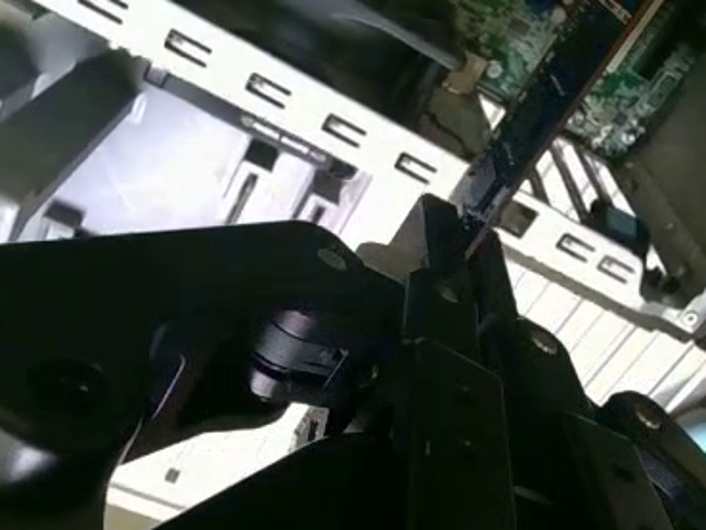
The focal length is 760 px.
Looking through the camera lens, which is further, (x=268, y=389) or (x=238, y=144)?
(x=238, y=144)

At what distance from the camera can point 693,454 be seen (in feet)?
0.351

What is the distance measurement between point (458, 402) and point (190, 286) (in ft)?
0.115

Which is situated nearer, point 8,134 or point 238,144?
point 8,134

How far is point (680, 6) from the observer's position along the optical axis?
32.6 centimetres

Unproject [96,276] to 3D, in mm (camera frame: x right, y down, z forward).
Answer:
(-29, 1, 88)

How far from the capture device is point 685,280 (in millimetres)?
264

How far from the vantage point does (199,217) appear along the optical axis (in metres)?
0.407

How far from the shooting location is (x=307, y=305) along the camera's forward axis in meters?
0.106

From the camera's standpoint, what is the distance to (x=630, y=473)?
0.087m

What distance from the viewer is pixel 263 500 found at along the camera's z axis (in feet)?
0.245

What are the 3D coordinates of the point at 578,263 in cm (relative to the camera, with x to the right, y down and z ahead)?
(6.7, -0.1, 21.8)

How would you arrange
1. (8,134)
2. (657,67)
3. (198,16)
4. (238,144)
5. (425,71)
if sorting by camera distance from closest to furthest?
1. (198,16)
2. (425,71)
3. (8,134)
4. (657,67)
5. (238,144)

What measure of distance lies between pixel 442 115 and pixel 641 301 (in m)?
0.095

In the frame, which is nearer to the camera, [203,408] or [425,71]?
[203,408]

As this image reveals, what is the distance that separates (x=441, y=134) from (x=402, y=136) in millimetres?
25

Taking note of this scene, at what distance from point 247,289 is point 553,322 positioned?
0.359 m

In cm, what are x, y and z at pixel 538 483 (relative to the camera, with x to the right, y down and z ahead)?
(2.3, 2.7, 9.2)

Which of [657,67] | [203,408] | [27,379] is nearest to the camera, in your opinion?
[27,379]

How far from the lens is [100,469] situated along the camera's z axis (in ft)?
0.231

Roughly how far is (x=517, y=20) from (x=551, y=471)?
0.285 m

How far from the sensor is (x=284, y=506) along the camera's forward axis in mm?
75
